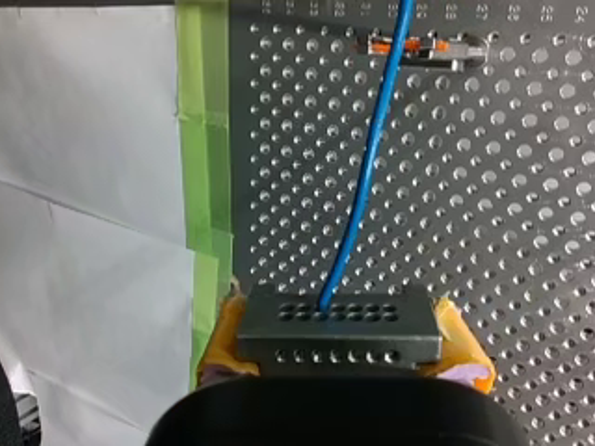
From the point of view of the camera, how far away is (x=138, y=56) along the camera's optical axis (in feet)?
1.636

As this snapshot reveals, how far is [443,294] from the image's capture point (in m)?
0.422

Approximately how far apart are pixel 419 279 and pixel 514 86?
156 mm

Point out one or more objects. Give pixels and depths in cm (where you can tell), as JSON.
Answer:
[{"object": "orange-tipped metal clip", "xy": [421, 45]}, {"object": "perforated metal counter", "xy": [584, 231], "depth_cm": 36.3}, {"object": "thin blue cable", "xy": [363, 168]}, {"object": "dark perforated metal connector block", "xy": [339, 326]}]

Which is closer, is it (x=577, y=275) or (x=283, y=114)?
(x=577, y=275)

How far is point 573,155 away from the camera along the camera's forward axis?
35.5cm

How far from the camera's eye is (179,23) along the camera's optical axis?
469 millimetres

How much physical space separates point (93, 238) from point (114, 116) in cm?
13.5

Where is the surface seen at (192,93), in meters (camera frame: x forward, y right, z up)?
(0.481, -0.088, 0.108)

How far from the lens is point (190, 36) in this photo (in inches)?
18.38

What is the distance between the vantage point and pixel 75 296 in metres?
0.634

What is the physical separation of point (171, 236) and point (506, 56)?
33.0 centimetres

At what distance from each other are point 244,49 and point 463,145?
18.7 centimetres

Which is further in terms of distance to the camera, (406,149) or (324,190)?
(324,190)

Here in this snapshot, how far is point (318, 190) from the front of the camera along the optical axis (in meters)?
0.448

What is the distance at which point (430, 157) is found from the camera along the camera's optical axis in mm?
399

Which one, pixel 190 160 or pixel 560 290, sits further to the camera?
pixel 190 160

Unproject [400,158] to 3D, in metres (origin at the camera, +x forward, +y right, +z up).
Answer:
(0.410, 0.076, 0.047)
